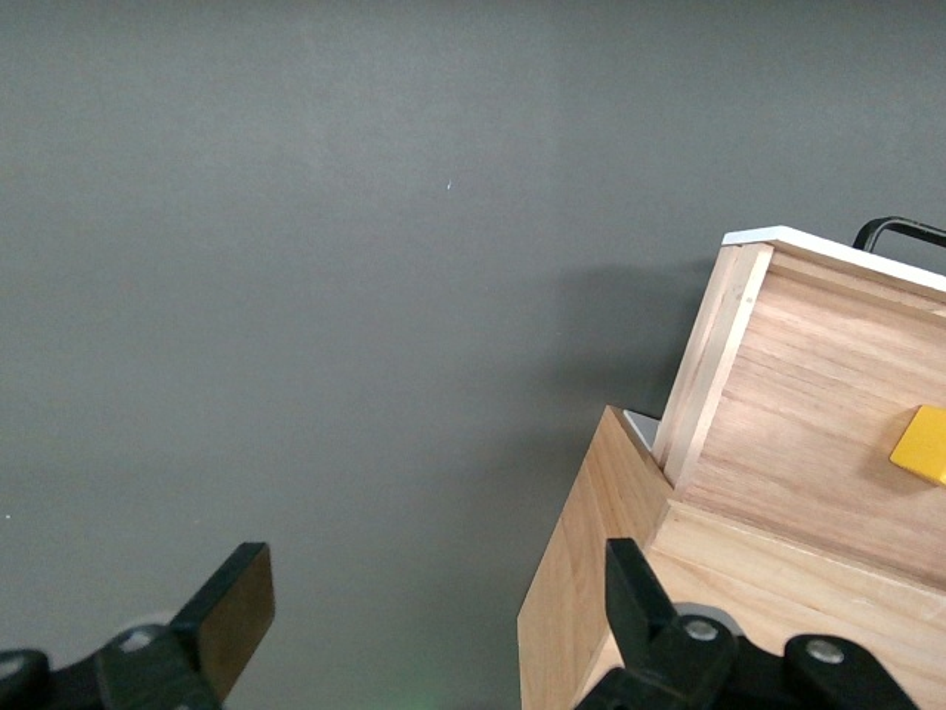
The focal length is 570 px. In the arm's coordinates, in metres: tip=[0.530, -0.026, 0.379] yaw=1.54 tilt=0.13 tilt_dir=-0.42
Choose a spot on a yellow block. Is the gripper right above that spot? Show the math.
Yellow block: pixel (921, 450)
Spot straight below the gripper: (485, 343)
Error right in the image ≈ 0.322 m
Error up in the image ≈ -0.062 m
Image right, in the arm's axes = (cos(yaw), sin(yaw)) = (cos(1.54), sin(1.54)) = (0.031, 1.000)
Image up, in the arm's axes = (-sin(yaw), cos(yaw)) = (-1.000, 0.031)
Move = error right × image right + error up × image up = 0.322 × (0.031, 1.000) + (-0.062) × (-1.000, 0.031) = (0.072, 0.320) m
New position = tip + move = (0.530, -0.026) + (0.072, 0.320) = (0.602, 0.294) m
Distance to move = √(0.072² + 0.320²) = 0.328 m
Lined up (within 0.02 m)? 0.328 ≥ 0.02, so no
